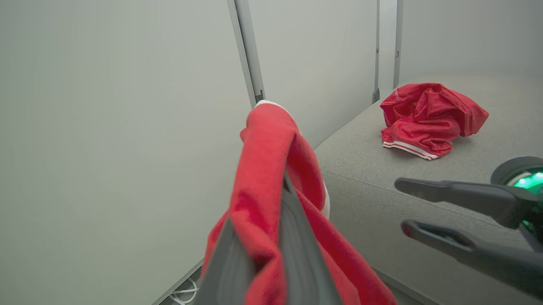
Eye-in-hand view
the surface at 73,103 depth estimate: 0.379 m
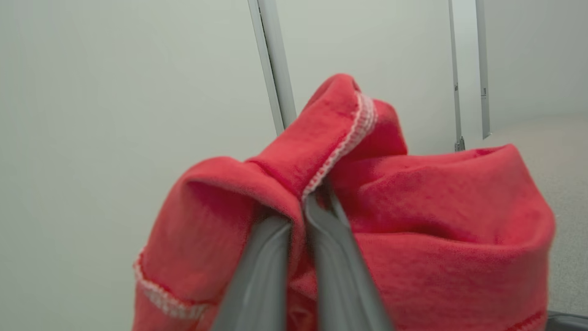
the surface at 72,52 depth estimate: 0.439 m
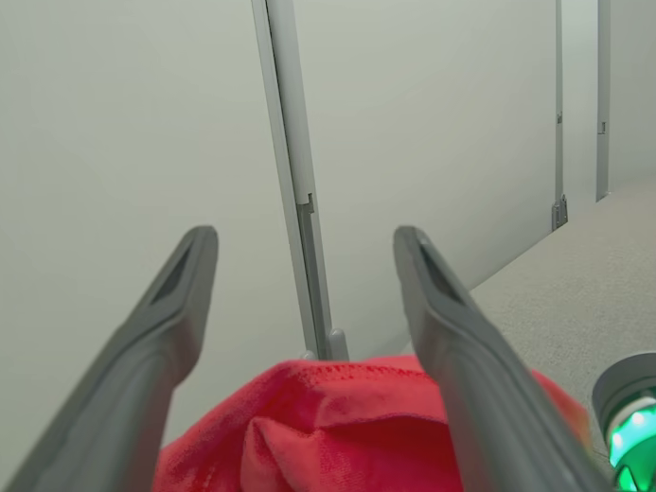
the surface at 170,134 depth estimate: 0.568 m
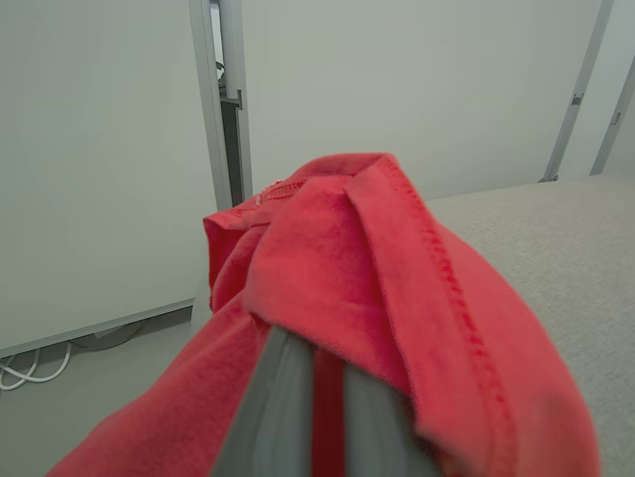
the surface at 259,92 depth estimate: 0.595 m
